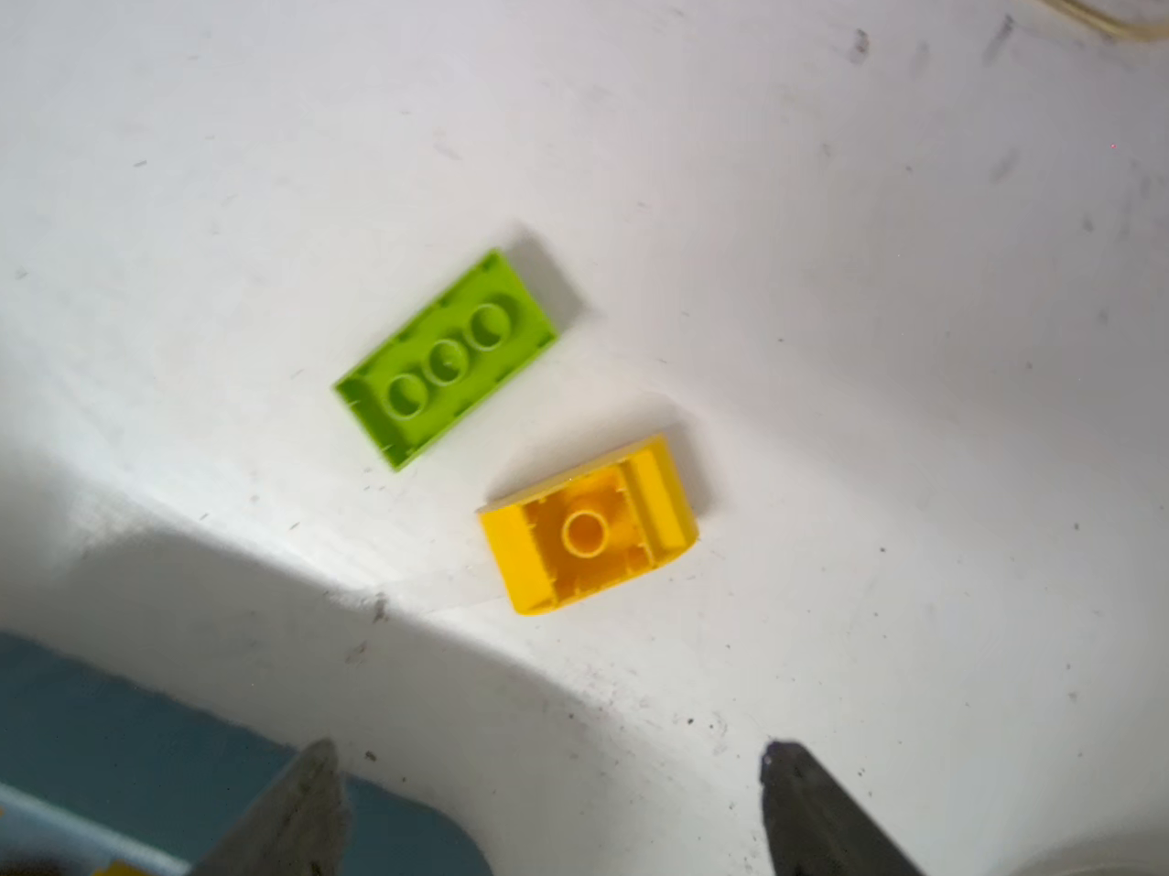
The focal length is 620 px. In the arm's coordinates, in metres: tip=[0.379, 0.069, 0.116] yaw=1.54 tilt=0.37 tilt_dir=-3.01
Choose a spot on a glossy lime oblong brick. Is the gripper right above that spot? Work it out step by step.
Glossy lime oblong brick: pixel (482, 329)
Spot straight below the gripper: (555, 575)
Offset right in the picture ≈ -0.021 m
Offset up in the picture ≈ 0.067 m
Picture right, in the arm's axes = (cos(yaw), sin(yaw)) = (cos(1.54), sin(1.54)) = (0.031, 1.000)
Picture up, in the arm's axes = (-sin(yaw), cos(yaw)) = (-1.000, 0.031)
Move = offset right * picture right + offset up * picture up = -0.021 * (0.031, 1.000) + 0.067 * (-1.000, 0.031) = (-0.068, -0.019) m
Goal = tip + move = (0.379, 0.069) + (-0.068, -0.019) = (0.311, 0.050) m
Length of the move = sqrt((-0.068)^2 + (-0.019)^2) = 0.071 m
Lined up (within 0.02 m)? 0.071 >= 0.02, so no
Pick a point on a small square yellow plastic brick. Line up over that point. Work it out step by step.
Small square yellow plastic brick: pixel (599, 524)
Spot straight below the gripper: (555, 575)
Offset right in the picture ≈ 0.014 m
Offset up in the picture ≈ 0.013 m
Picture right, in the arm's axes = (cos(yaw), sin(yaw)) = (cos(1.54), sin(1.54)) = (0.031, 1.000)
Picture up, in the arm's axes = (-sin(yaw), cos(yaw)) = (-1.000, 0.031)
Move = offset right * picture right + offset up * picture up = 0.014 * (0.031, 1.000) + 0.013 * (-1.000, 0.031) = (-0.013, 0.014) m
Goal = tip + move = (0.379, 0.069) + (-0.013, 0.014) = (0.366, 0.083) m
Length of the move = sqrt((-0.013)^2 + 0.014^2) = 0.019 m
Already lined up (within 0.02 m)? 0.019 < 0.02, so yes
